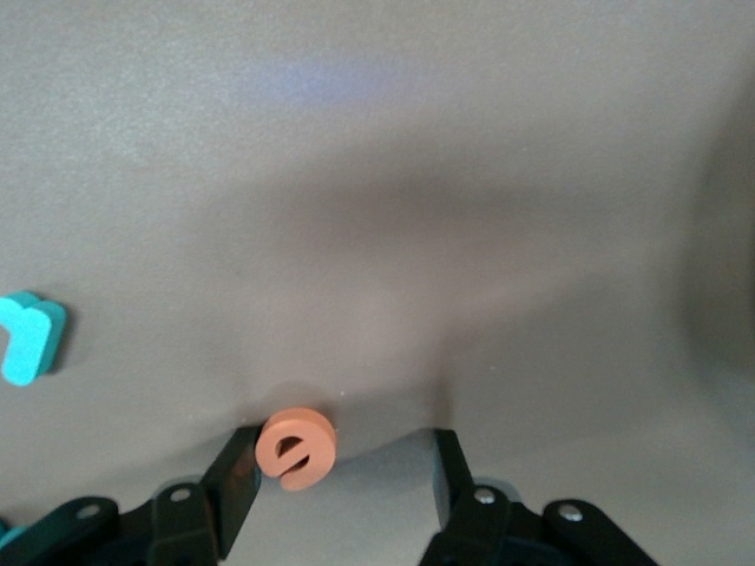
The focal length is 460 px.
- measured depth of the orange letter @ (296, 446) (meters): 0.143
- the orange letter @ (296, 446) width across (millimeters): 25
